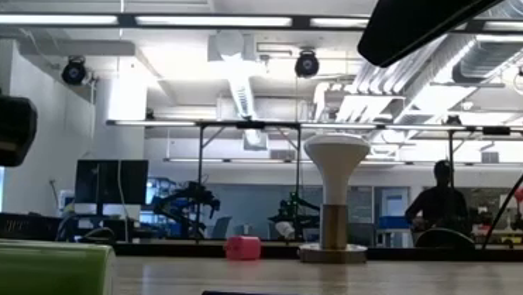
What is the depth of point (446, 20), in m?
0.161
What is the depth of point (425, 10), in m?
0.161
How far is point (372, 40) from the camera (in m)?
0.174
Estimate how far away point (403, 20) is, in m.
0.166
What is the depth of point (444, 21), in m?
0.162
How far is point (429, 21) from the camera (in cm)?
16.2
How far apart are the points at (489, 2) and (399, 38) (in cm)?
4.2
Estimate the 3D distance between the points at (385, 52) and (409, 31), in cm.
1.1
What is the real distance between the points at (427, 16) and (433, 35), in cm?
2.6
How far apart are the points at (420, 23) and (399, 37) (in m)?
0.009
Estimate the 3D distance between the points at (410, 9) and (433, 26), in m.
0.010
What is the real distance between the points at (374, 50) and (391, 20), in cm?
1.2
